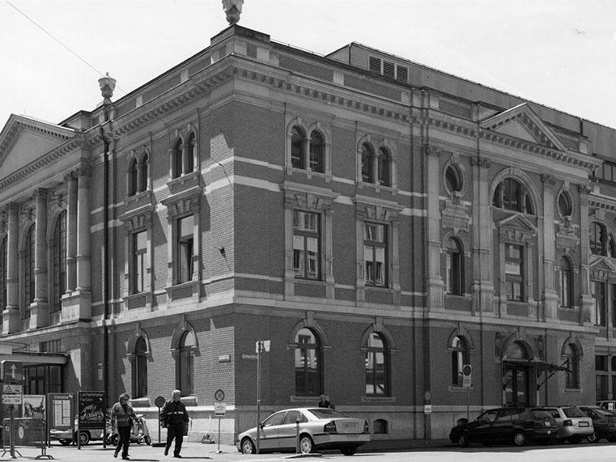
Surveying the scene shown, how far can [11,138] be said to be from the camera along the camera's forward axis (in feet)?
161

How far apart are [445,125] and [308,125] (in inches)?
275

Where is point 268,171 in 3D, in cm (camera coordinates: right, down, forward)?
(-138, -206, 3515)

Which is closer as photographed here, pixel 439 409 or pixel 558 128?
pixel 439 409

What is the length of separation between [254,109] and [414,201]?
824cm

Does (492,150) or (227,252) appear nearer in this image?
(227,252)

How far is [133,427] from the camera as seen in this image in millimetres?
33642

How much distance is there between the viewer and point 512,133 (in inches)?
1717

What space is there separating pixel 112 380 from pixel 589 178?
2763cm

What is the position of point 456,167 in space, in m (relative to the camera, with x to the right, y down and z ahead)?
(6.12, -2.61, 41.58)

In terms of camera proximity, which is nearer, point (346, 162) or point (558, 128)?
point (346, 162)

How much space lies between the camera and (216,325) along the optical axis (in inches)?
1358

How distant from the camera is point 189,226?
36.8m

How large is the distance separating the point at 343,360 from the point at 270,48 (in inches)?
453

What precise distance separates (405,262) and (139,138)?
1152 centimetres

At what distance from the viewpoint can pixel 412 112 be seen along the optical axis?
1568 inches

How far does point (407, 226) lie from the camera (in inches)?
1556

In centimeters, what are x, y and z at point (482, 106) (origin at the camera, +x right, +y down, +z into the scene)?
(739, -527, 4253)

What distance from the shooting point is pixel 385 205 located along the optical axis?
127ft

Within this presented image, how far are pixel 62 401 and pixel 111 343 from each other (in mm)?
6830

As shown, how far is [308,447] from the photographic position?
1118 inches
